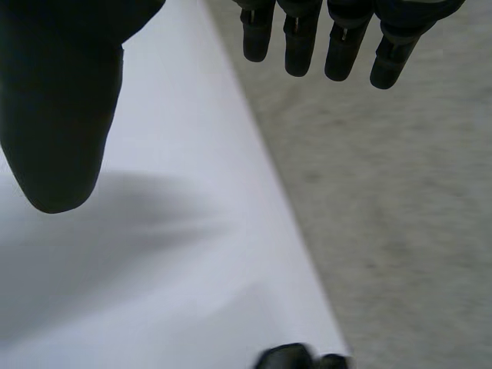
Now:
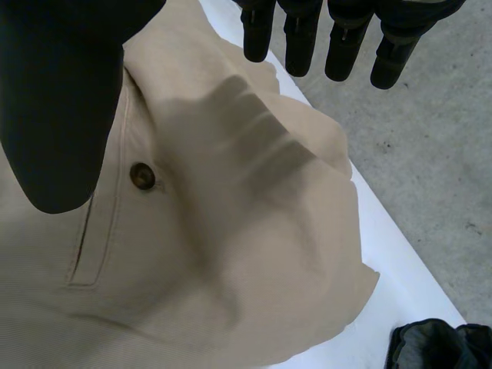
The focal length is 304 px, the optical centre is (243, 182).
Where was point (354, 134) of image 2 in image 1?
[288, 158]
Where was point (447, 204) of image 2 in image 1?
[355, 242]
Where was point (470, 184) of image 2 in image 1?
[378, 226]
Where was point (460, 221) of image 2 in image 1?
[363, 260]
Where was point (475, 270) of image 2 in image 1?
[368, 309]
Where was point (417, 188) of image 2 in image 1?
[332, 222]
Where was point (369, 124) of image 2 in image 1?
[302, 152]
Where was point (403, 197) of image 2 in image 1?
[319, 229]
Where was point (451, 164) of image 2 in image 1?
[366, 205]
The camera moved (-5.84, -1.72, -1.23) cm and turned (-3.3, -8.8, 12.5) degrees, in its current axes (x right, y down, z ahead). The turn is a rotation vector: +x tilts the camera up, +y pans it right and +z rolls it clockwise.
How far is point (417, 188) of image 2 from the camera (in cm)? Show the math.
Match in image 1: (332, 222)
Lens distortion: small
With the camera's turn undone = (332, 222) rotated by (3.3, 8.8, -12.5) degrees = (390, 180)
Shift in x = 390 - 417 = -27 px
Pixels from centre = 390 - 243 = 147 px
Depth = (focal length × move right - pixels from centre × move ahead) / shift = (304 × (-5.84) - 147 × (-1.23)) / (-27) = (-1775.36 - (-180.81)) / (-27) = -1594.55 / (-27) = 59.1 cm
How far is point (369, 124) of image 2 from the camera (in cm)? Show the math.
Match in image 1: (302, 152)
Lens distortion: small
With the camera's turn undone = (302, 152) rotated by (3.3, 8.8, -12.5) degrees = (342, 115)
Shift in x = 342 - 369 = -27 px
Pixels from centre = 342 - 243 = 99 px
Depth = (focal length × move right - pixels from centre × move ahead) / shift = (304 × (-5.84) - 99 × (-1.23)) / (-27) = (-1775.36 - (-121.77)) / (-27) = -1653.59 / (-27) = 61.2 cm
